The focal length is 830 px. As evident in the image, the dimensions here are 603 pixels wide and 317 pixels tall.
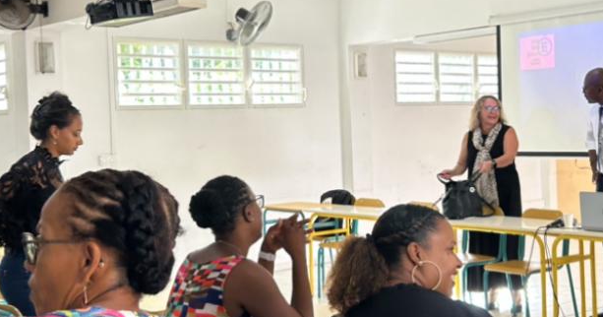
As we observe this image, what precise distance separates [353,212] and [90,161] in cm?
253

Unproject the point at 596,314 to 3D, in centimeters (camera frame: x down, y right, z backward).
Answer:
(103, 195, -542)

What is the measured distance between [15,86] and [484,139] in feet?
13.2

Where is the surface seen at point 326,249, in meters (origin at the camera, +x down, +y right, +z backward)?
(0.88, 0.24, -8.08)

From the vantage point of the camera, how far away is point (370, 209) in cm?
676

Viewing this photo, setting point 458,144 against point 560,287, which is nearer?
point 560,287

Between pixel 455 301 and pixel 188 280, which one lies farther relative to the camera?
pixel 188 280

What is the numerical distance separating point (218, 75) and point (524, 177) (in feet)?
14.4

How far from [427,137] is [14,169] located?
7028 millimetres

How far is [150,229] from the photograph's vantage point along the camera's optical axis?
4.30ft

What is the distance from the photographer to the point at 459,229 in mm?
5921

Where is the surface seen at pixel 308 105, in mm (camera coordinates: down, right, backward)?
(-572, 79, -9050)

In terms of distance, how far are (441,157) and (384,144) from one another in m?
0.96

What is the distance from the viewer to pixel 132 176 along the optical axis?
1335mm

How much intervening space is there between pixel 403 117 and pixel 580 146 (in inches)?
114

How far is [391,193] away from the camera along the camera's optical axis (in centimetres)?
954

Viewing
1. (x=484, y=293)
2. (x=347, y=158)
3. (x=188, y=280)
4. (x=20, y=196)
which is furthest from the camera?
(x=347, y=158)

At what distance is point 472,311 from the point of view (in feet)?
6.42

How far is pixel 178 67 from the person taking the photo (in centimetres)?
819

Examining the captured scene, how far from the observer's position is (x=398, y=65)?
957 cm

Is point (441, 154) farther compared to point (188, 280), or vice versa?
point (441, 154)

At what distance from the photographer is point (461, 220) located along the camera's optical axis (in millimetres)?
5628

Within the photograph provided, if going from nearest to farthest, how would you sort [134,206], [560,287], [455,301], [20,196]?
[134,206] < [455,301] < [20,196] < [560,287]
